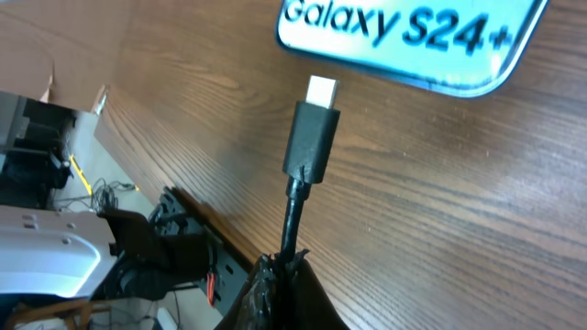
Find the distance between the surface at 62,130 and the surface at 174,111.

417.1 centimeters

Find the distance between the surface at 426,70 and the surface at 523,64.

23.4 centimeters

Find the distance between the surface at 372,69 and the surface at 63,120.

467.3 centimeters

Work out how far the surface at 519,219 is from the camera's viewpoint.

23.2 centimeters

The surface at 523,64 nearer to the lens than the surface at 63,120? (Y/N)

Y

